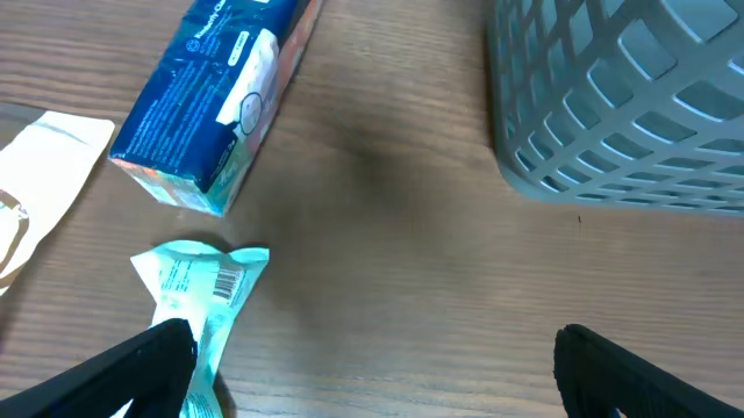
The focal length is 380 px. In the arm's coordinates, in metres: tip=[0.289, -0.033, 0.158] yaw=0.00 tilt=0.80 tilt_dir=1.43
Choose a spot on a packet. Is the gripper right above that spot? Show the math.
Packet: pixel (200, 280)
Where the gripper would land: (335, 340)
Offset right in the picture ≈ -0.082 m
Offset up in the picture ≈ 0.032 m
Picture right, in the arm's axes = (cos(yaw), sin(yaw)) = (cos(0.00), sin(0.00)) = (1.000, 0.000)
Picture up, in the arm's axes = (-sin(yaw), cos(yaw)) = (0.000, 1.000)
Move = offset right × picture right + offset up × picture up = -0.082 × (1.000, 0.000) + 0.032 × (0.000, 1.000) = (-0.082, 0.032) m
Goal = tip + move = (0.289, -0.033) + (-0.082, 0.032) = (0.207, -0.001) m
Distance to move = √((-0.082)² + 0.032²) = 0.088 m
Lined up (within 0.02 m)? 0.088 ≥ 0.02, so no
